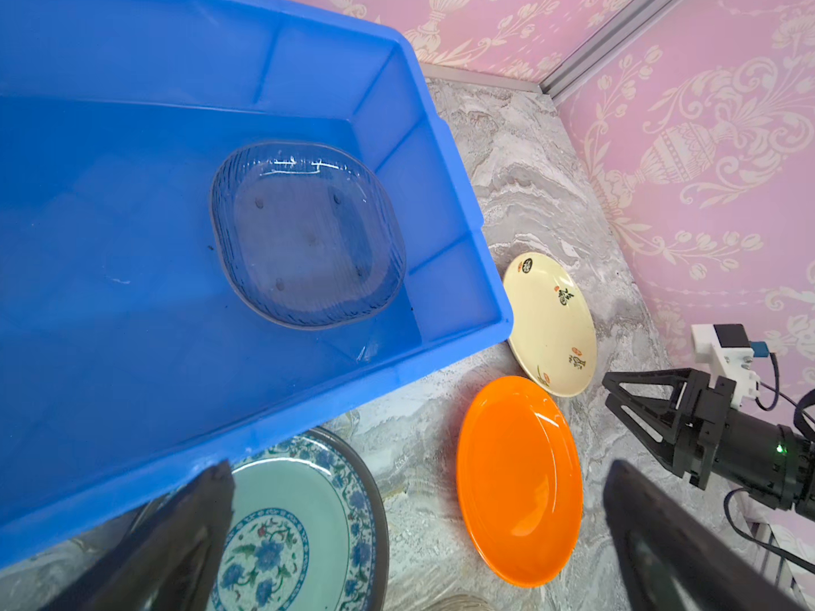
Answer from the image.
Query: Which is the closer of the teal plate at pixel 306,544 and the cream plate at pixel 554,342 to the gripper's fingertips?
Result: the teal plate
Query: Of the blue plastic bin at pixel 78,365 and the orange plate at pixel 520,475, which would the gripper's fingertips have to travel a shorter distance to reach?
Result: the blue plastic bin
